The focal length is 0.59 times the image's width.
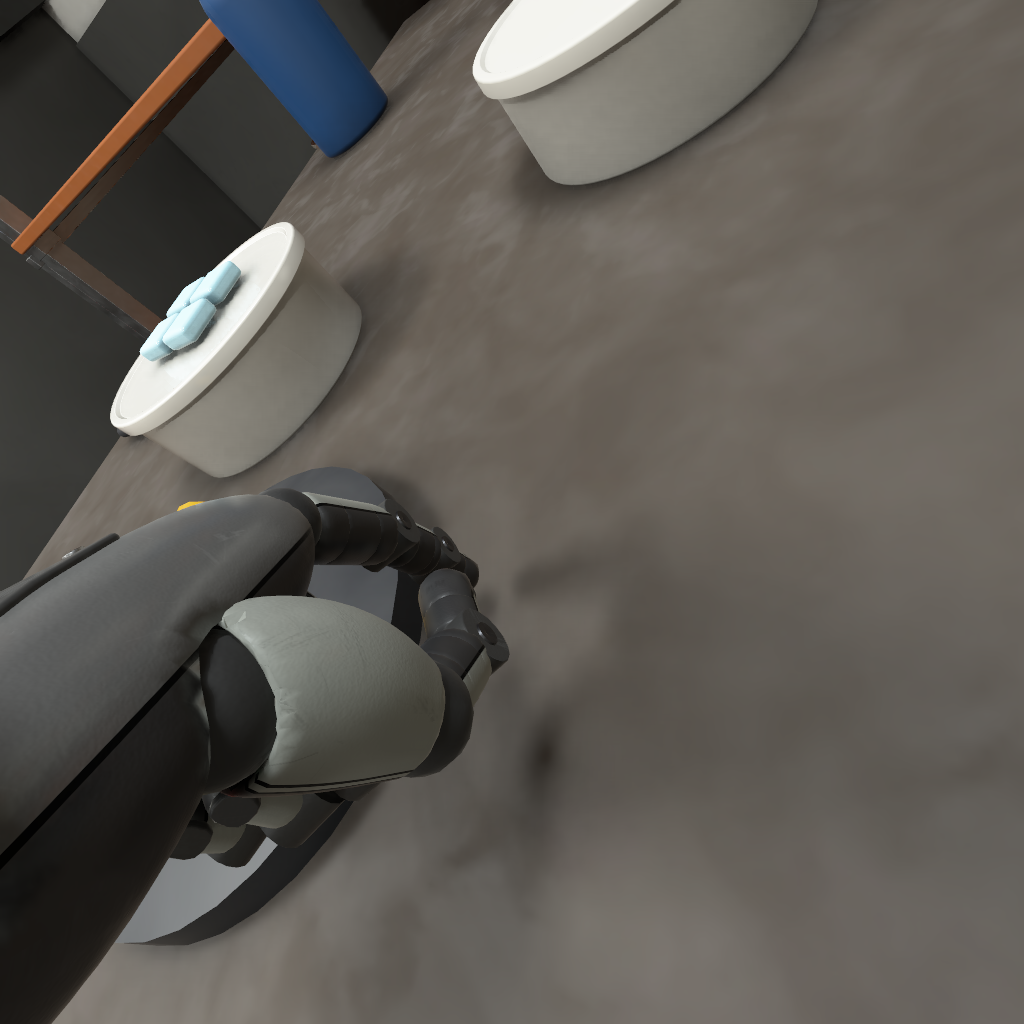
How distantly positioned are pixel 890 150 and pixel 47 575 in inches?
9.76

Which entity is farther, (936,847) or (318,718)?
(936,847)

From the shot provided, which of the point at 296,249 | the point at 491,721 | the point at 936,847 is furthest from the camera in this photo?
the point at 296,249

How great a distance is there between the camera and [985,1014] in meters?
0.093

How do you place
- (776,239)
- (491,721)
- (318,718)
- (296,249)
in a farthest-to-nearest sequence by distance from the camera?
1. (296,249)
2. (776,239)
3. (491,721)
4. (318,718)

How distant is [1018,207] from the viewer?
6.37 inches

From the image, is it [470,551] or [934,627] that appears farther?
[470,551]

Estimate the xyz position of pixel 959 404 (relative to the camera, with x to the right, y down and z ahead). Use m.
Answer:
(0.103, -0.025, 0.143)

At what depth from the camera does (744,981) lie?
0.111m

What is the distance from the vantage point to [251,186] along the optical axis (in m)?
3.292

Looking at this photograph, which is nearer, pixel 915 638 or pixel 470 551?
pixel 915 638

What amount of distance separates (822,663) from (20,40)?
3951mm

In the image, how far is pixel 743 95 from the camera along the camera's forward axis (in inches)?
10.33

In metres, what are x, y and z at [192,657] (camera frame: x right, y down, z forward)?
(-0.034, 0.016, 0.067)

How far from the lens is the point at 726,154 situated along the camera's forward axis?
251mm

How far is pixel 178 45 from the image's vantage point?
2.723 meters

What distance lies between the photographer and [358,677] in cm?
8.0

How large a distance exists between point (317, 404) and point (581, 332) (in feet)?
0.562

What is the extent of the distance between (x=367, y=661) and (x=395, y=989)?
114 millimetres

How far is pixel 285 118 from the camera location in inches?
113.68

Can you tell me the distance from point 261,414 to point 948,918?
0.333 m

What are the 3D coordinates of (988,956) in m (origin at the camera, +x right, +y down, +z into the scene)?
(0.073, 0.068, 0.096)

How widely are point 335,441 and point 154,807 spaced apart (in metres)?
0.273
